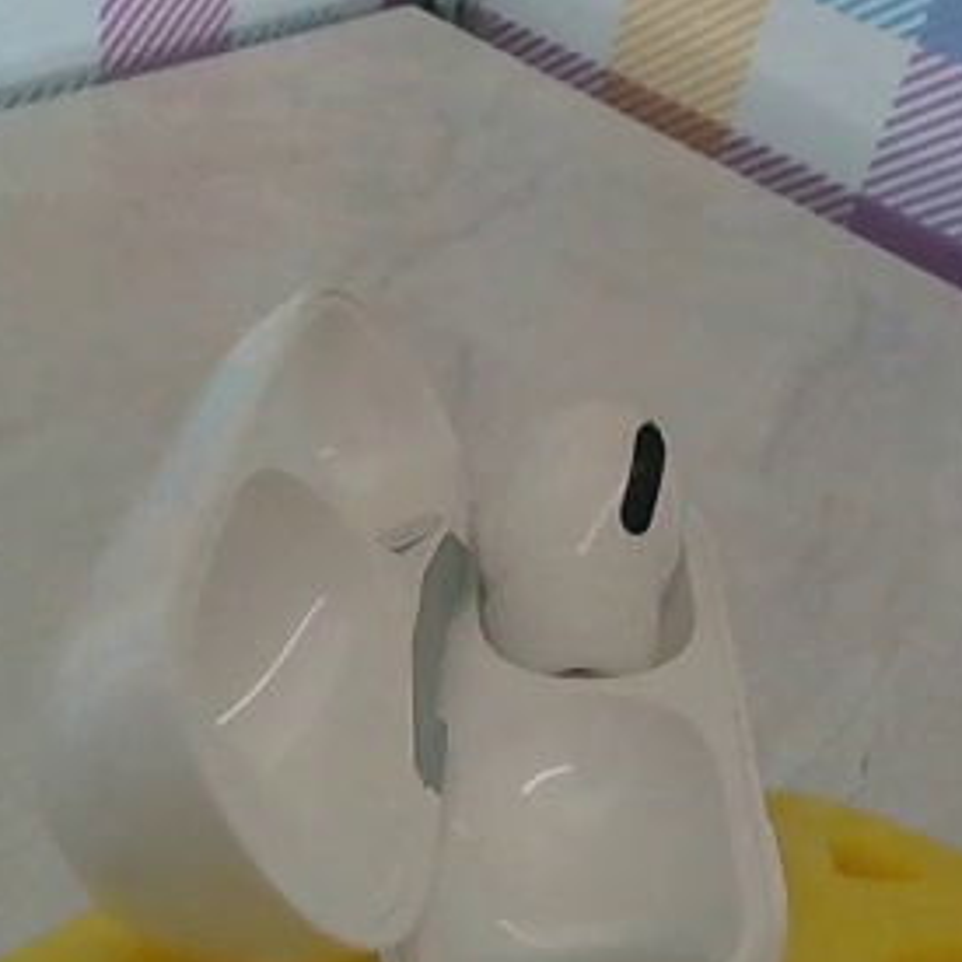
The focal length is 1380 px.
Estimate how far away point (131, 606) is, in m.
0.06
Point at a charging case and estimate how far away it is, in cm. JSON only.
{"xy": [299, 771], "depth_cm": 6.7}
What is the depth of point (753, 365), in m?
0.57
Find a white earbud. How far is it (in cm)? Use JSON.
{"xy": [578, 533], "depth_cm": 9.4}
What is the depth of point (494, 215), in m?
0.63
